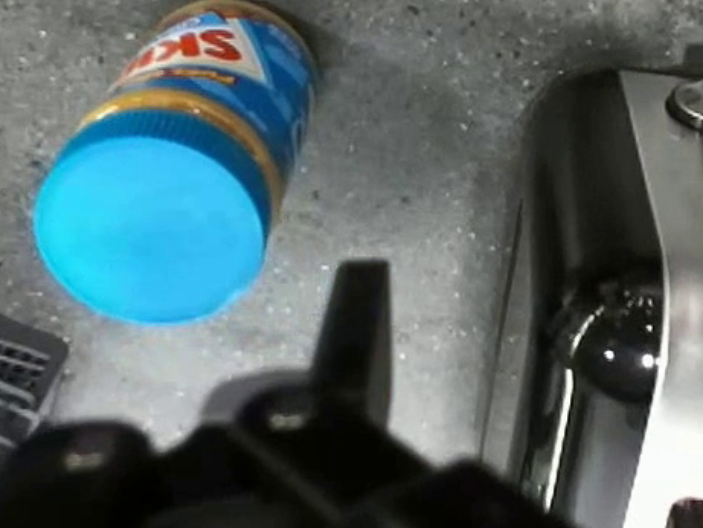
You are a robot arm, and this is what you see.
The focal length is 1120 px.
**In this photo, does the surface at (385, 171) lie less than 900 millimetres from the point the shot was taken from?**
yes

**From this vantage point, how far off is the surface at (362, 63)? Roughly is fine. Write numbers in words.**
four hundred fifty-nine millimetres

**Which is at a greater distance from the camera, the surface at (292, 48) or the surface at (25, 504)?**
the surface at (292, 48)

**How far does the camera sit from the surface at (89, 321)? Roughly is fine. Write numbers in words.**
five hundred forty-six millimetres

**What depth would a depth sensor at the camera report for the surface at (564, 28)? Roughly is fine. Write numbers in words.**
four hundred forty millimetres

**Please verify whether the lens is less than 300 millimetres from the surface at (607, 125).**
no

